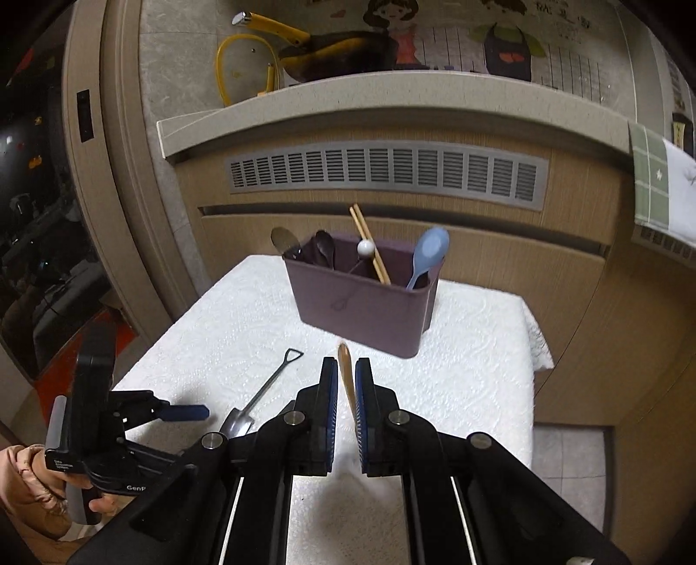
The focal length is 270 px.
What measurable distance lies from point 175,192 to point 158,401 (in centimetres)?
58.2

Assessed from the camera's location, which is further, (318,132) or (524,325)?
(318,132)

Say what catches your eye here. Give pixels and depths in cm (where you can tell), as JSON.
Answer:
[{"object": "wooden spoon", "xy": [347, 378]}, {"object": "maroon caddy", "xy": [361, 304], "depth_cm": 30.0}, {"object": "blue spoon", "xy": [429, 257], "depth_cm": 29.1}]

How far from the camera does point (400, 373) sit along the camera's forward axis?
30.1 cm

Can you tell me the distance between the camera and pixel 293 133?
395 millimetres

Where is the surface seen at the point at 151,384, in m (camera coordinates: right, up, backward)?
(-0.284, -0.131, -0.297)

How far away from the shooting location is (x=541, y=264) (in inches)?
13.82

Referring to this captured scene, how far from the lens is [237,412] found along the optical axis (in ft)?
0.865

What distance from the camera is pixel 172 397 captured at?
0.927 feet

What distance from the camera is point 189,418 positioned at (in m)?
0.223

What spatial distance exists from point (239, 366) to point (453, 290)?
34.6 cm

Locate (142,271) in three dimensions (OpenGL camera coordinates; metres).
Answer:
(-0.570, 0.064, -0.588)

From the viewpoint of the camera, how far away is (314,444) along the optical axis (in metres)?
0.070

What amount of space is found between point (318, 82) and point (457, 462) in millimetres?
443

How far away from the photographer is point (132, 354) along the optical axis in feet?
3.361

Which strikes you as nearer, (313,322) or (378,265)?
(378,265)

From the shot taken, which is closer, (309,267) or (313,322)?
(309,267)

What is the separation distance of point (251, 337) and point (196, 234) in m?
0.455
